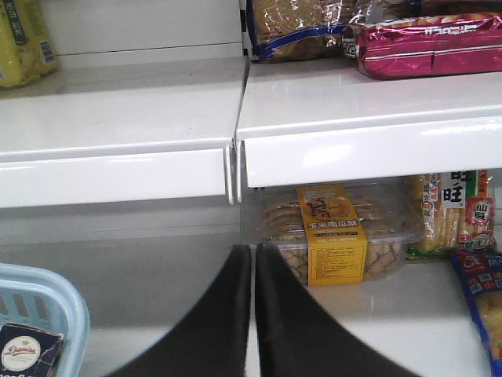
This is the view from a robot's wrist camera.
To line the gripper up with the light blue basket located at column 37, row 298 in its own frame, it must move 13.6 cm down.
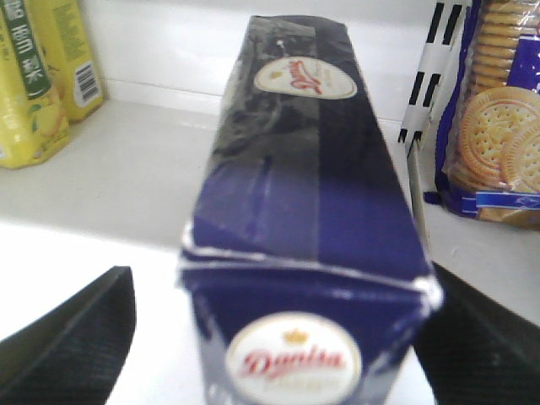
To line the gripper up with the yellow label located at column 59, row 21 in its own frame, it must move 7.4 cm up.
